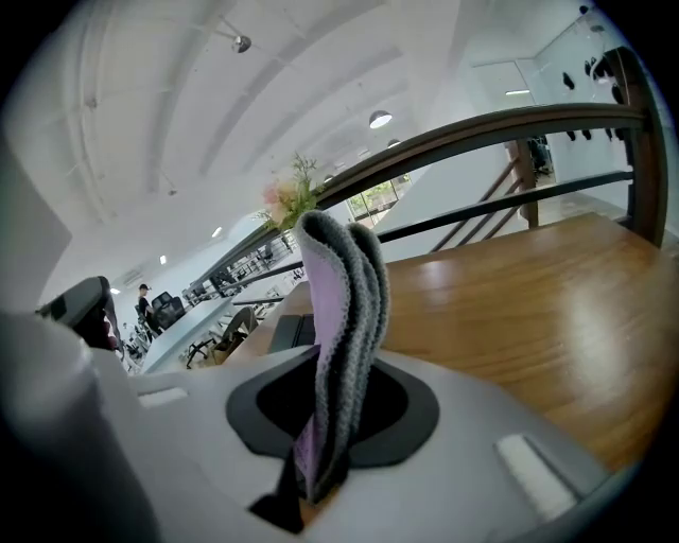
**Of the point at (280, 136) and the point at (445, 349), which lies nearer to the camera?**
point at (445, 349)

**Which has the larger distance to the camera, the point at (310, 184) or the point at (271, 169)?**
point at (271, 169)

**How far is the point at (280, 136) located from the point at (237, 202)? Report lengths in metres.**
2.53

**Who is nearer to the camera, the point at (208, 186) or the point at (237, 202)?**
point at (208, 186)

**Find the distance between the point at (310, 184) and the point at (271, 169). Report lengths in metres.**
6.13

